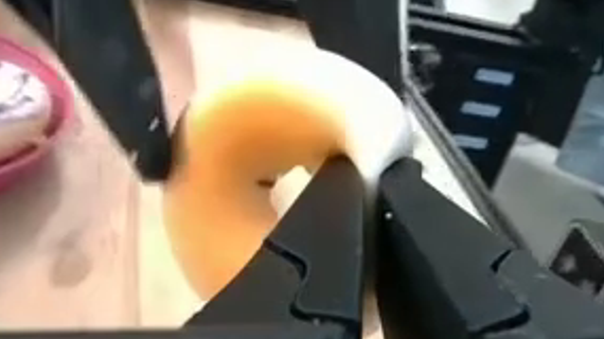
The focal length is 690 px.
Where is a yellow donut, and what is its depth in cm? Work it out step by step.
Position in the image: (304, 111)
Opposite edges: (165, 219), (378, 81)
Size in the image = √((378 − 165)² + (219 − 81)²) = 254 px
Physical size ≈ 4.2 cm
Depth = focal length × physical size / size in the image = 690 × 4.2 / 254 = 11.4 cm
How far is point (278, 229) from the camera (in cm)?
7.8
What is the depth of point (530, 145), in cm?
276.9
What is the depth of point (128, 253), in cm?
33.6
